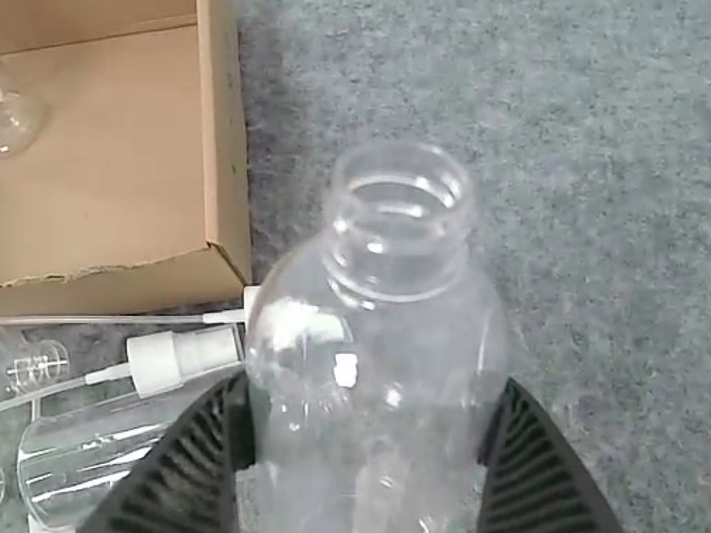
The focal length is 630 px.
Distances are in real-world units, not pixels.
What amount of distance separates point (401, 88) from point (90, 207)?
6.13 inches

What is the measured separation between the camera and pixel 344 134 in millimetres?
304

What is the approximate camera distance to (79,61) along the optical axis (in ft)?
1.115

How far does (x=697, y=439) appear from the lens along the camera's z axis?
0.227 meters

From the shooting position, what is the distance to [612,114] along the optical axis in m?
0.293

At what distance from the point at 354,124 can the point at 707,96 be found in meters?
0.166

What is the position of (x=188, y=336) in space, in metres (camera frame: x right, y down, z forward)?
(-0.066, 0.028, 0.256)

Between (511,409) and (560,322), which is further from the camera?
(560,322)

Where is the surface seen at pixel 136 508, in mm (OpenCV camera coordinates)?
(-31, 34, 91)

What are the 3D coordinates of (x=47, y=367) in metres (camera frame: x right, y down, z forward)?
(-0.125, 0.041, 0.268)

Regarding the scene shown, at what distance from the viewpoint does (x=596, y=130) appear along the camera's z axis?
0.290 m

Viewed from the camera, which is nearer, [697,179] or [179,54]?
[697,179]

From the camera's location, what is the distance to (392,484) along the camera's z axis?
12.7 cm

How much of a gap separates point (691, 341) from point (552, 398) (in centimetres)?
6.1

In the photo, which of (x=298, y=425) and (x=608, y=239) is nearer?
(x=298, y=425)

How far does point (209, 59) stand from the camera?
26.1 centimetres

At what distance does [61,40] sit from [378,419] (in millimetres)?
310

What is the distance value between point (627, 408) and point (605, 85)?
156 mm

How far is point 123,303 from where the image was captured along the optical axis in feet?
0.845

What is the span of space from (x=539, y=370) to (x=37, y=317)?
0.196 meters

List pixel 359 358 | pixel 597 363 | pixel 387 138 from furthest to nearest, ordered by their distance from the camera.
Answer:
pixel 387 138
pixel 597 363
pixel 359 358

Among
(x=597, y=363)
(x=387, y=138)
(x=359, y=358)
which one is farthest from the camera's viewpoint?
(x=387, y=138)

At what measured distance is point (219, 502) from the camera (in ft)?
0.322
